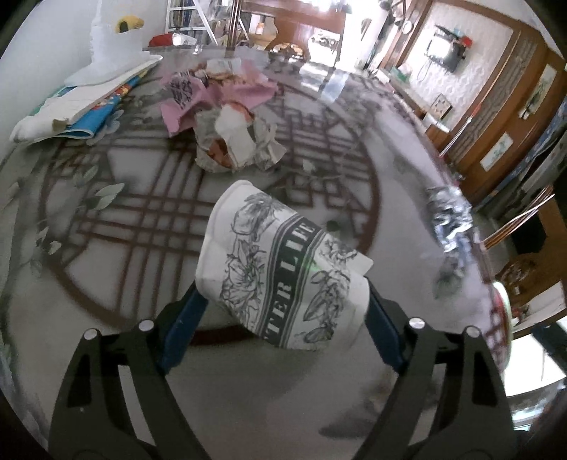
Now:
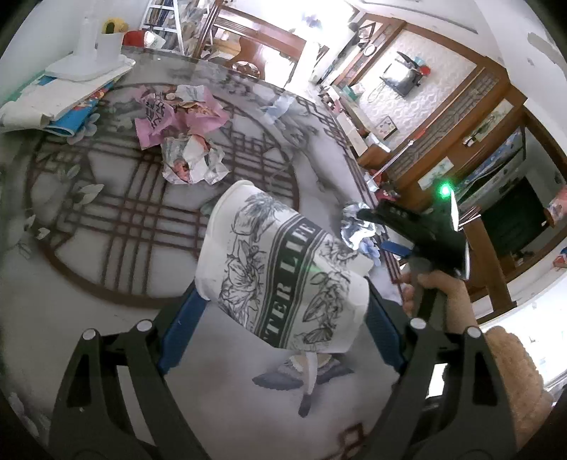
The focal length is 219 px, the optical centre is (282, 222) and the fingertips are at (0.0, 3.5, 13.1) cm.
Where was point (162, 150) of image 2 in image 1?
[196, 134]
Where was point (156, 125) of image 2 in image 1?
[185, 106]
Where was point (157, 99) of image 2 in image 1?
[182, 77]
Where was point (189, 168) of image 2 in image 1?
[227, 146]
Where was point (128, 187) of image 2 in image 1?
[153, 183]
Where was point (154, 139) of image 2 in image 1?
[184, 122]
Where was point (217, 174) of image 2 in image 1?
[271, 156]
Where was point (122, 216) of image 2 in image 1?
[145, 220]
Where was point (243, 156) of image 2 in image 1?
[303, 134]
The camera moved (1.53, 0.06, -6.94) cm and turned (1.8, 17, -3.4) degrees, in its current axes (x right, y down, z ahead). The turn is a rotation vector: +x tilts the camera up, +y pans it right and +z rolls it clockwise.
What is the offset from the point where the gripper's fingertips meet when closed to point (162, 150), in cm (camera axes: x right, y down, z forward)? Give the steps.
Same point in image 1: (196, 134)
Lens distortion: too large to triangulate
Depth ≈ 22.5 cm
Right of the camera ≈ -14.4 cm
Down from the camera ≈ -8.6 cm
From the fingertips = (right, down, depth) - fingertips = (-14.4, -8.6, 22.5) - (0.0, 3.5, 13.1) = (-14.4, -12.1, 9.4) cm
Between the fingers? no
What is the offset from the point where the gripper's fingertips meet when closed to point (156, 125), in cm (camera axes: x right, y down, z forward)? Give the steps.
Same point in image 1: (185, 106)
Lens distortion: too large to triangulate
Depth ≈ 22.5 cm
Right of the camera ≈ -16.1 cm
Down from the camera ≈ -12.4 cm
From the fingertips = (right, down, depth) - fingertips = (-16.1, -12.4, 22.5) - (0.0, 3.5, 13.1) = (-16.1, -15.9, 9.4) cm
Between the fingers? no
